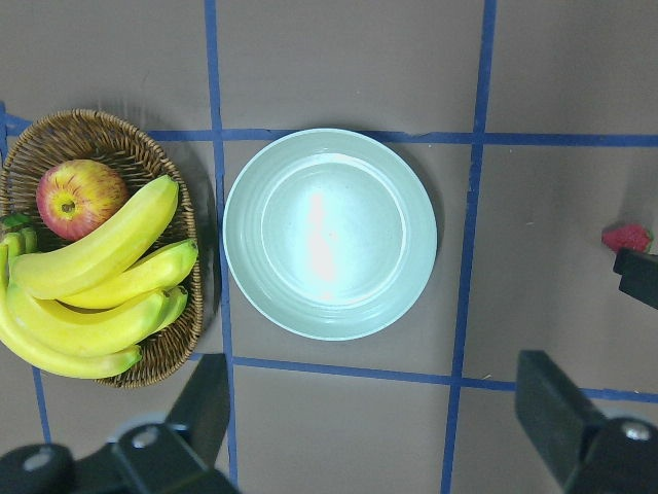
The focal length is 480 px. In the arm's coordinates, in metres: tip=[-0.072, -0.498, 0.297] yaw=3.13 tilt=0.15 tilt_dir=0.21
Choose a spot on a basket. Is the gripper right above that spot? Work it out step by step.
Basket: at (72, 134)
Where the gripper would land: (402, 213)
Error right in the image ≈ -0.309 m
Error up in the image ≈ 0.076 m
Image right, in the arm's axes = (cos(yaw), sin(yaw)) = (cos(3.13), sin(3.13)) = (-1.000, 0.012)
Image up, in the arm's axes = (-sin(yaw), cos(yaw)) = (-0.012, -1.000)
Move = error right * image right + error up * image up = -0.309 * (-1.000, 0.012) + 0.076 * (-0.012, -1.000) = (0.308, -0.080) m
Goal = tip + move = (-0.072, -0.498) + (0.308, -0.080) = (0.236, -0.578) m
Length of the move = sqrt(0.308^2 + (-0.080)^2) = 0.318 m
Lined up (within 0.02 m)? 0.318 >= 0.02, so no
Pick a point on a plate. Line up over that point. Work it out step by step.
Plate: at (330, 226)
Where the gripper would land: (402, 213)
Error right in the image ≈ -0.068 m
Error up in the image ≈ -0.014 m
Image right, in the arm's axes = (cos(yaw), sin(yaw)) = (cos(3.13), sin(3.13)) = (-1.000, 0.012)
Image up, in the arm's axes = (-sin(yaw), cos(yaw)) = (-0.012, -1.000)
Move = error right * image right + error up * image up = -0.068 * (-1.000, 0.012) + (-0.014) * (-0.012, -1.000) = (0.068, 0.013) m
Goal = tip + move = (-0.072, -0.498) + (0.068, 0.013) = (-0.004, -0.485) m
Length of the move = sqrt(0.068^2 + 0.013^2) = 0.069 m
Lined up before the move (within 0.02 m)? 0.069 >= 0.02, so no
